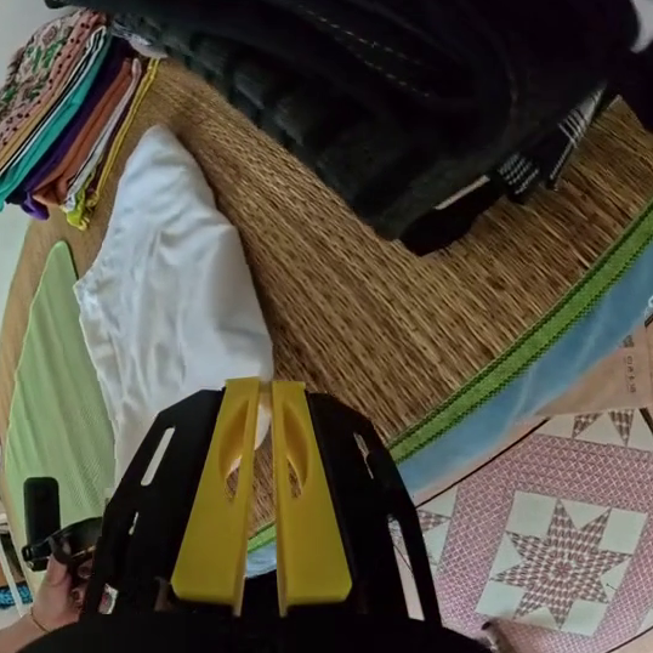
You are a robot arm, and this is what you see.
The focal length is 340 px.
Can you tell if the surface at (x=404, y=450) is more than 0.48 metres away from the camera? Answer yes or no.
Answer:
No
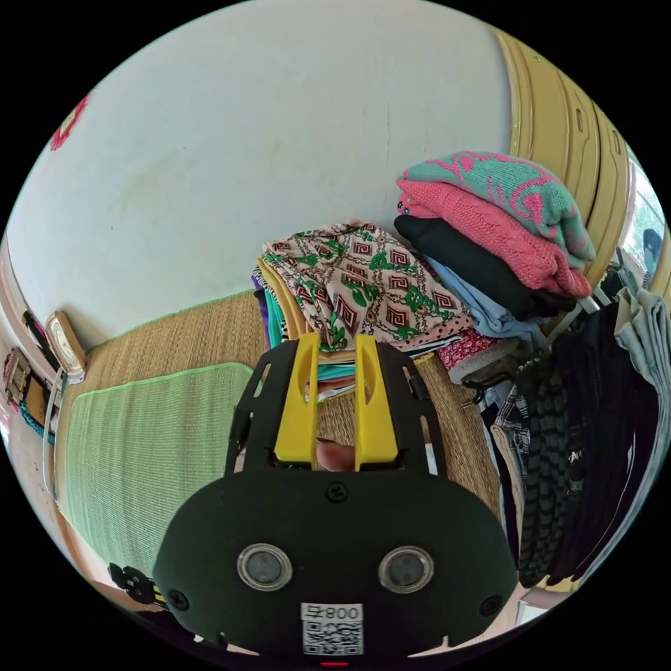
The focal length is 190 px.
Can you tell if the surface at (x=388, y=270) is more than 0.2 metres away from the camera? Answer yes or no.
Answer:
Yes
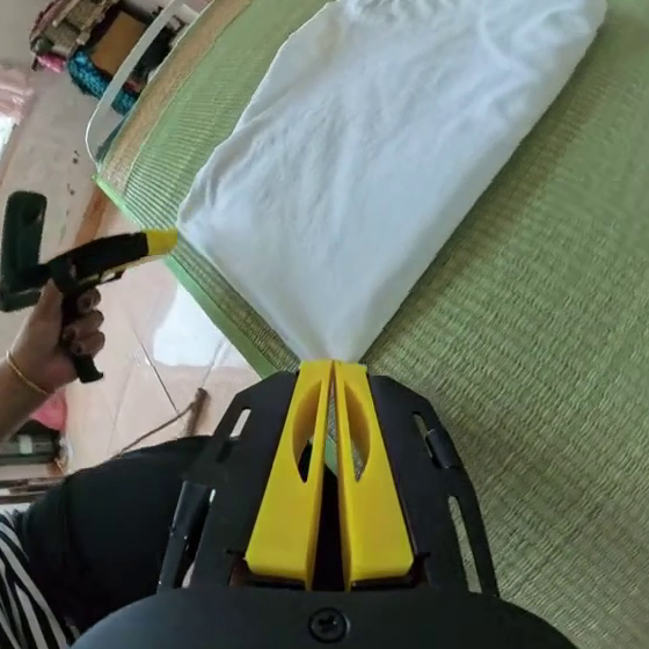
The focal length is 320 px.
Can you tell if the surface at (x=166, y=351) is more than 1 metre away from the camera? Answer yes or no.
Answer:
Yes
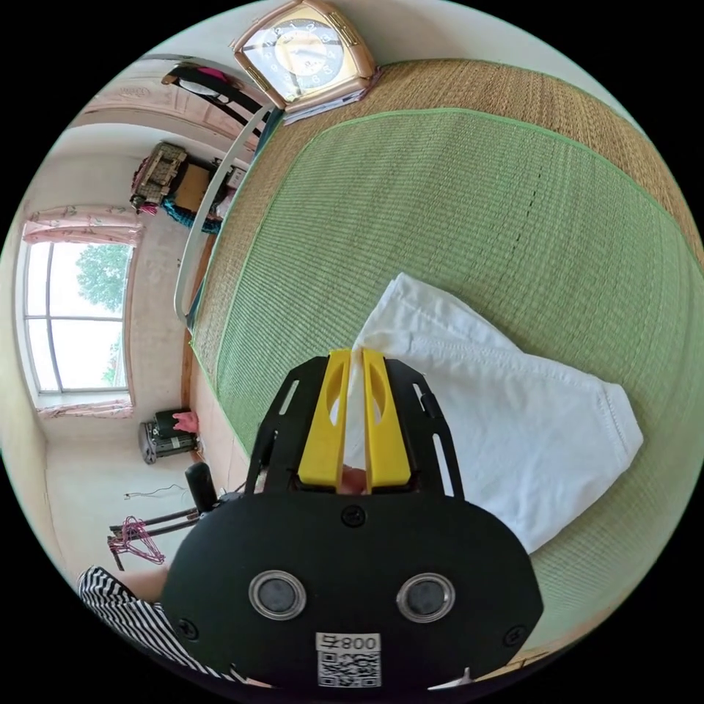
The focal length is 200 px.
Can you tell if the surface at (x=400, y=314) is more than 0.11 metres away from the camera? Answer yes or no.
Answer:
Yes
